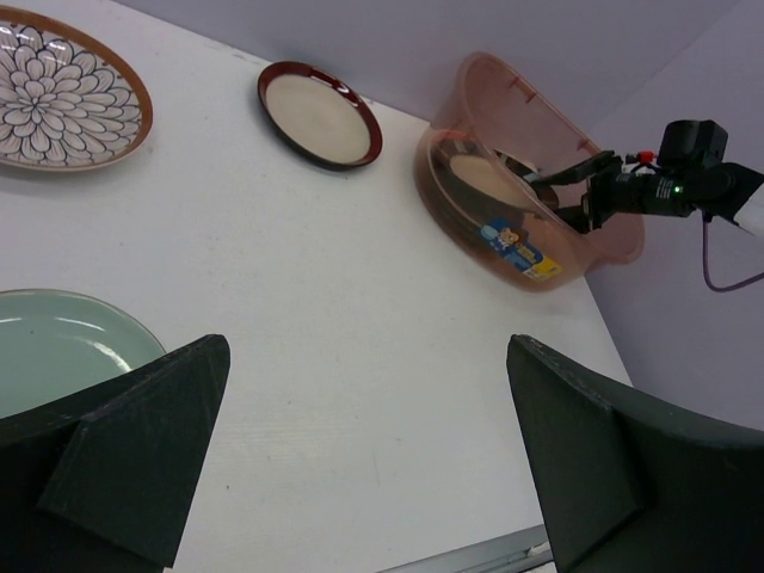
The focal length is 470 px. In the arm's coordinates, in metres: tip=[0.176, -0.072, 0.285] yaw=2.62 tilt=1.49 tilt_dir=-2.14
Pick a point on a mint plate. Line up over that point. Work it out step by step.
Mint plate: at (60, 346)
Where the gripper would land: (177, 495)
Gap right in the picture ≈ -0.114 m
Gap up in the picture ≈ 0.097 m
Picture right, in the arm's axes = (cos(yaw), sin(yaw)) = (cos(2.62), sin(2.62)) = (-0.867, 0.498)
Picture up, in the arm's axes = (-sin(yaw), cos(yaw)) = (-0.498, -0.867)
Move = gap right × picture right + gap up × picture up = -0.114 × (-0.867, 0.498) + 0.097 × (-0.498, -0.867) = (0.051, -0.141) m
Target = tip + move = (0.176, -0.072) + (0.051, -0.141) = (0.227, -0.213) m
Distance to move = √(0.051² + (-0.141)²) = 0.150 m
Lined up to begin with (within 0.02 m)? 0.150 ≥ 0.02, so no
